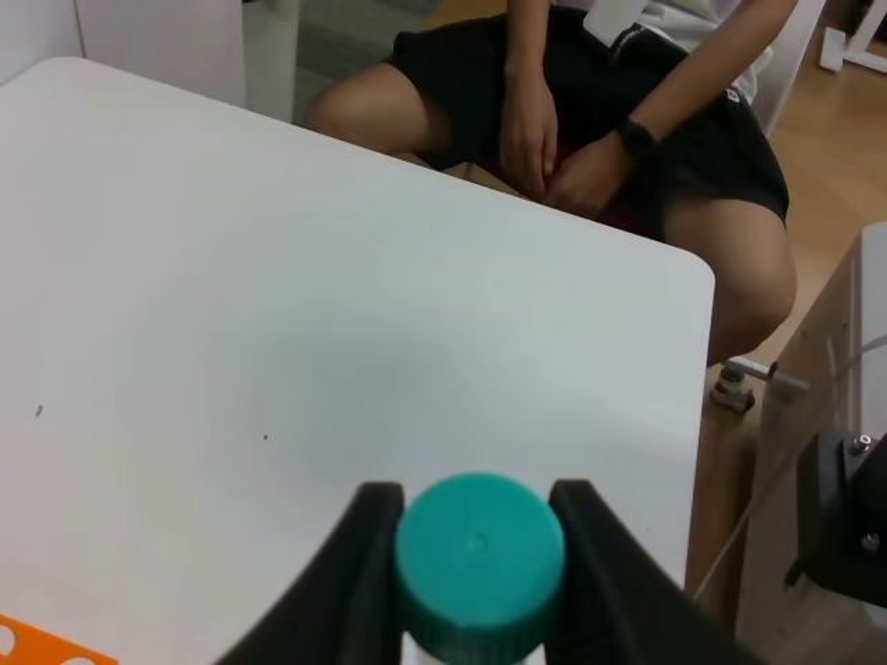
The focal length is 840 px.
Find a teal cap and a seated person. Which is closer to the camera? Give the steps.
Teal cap: pixel (480, 557), depth: about 9.7 cm
Seated person: pixel (584, 125), depth: about 120.1 cm
Depths: 9.7 < 120.1
Closer to the camera: teal cap
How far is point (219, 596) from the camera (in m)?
0.388
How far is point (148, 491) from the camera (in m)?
0.420
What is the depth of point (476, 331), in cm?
54.7
